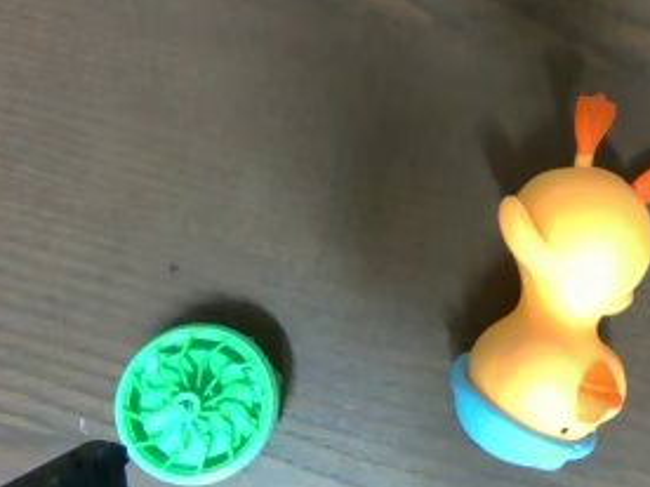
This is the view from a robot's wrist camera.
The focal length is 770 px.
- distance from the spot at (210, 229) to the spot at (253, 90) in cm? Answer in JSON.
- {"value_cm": 5.6}
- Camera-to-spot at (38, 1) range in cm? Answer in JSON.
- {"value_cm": 31.6}
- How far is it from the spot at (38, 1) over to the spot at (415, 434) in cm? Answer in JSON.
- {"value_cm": 21.7}
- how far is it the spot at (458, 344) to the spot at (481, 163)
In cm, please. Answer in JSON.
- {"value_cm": 7.0}
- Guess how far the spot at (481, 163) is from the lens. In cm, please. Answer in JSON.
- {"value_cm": 29.1}
